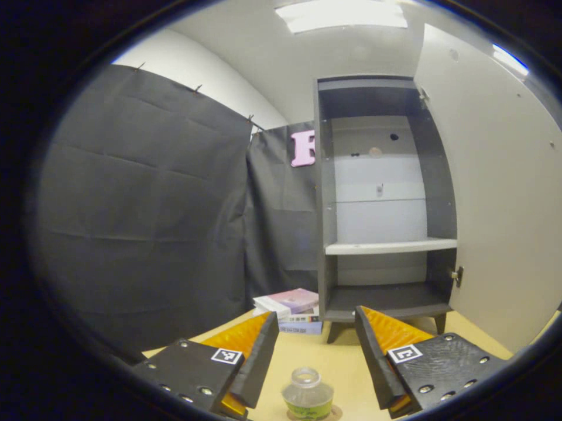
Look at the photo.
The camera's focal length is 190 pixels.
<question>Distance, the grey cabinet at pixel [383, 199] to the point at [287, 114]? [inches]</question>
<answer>It comes to 106in.</answer>
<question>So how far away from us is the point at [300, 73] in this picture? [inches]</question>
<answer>The camera is 69in from the point at [300, 73].</answer>
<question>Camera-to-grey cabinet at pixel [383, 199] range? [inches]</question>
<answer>Maybe 26in.</answer>
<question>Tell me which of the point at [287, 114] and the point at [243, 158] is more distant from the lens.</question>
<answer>The point at [287, 114] is farther.</answer>
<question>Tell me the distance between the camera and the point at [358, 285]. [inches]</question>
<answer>25in, roughly.</answer>
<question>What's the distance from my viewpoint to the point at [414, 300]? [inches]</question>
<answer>Maybe 16in.</answer>
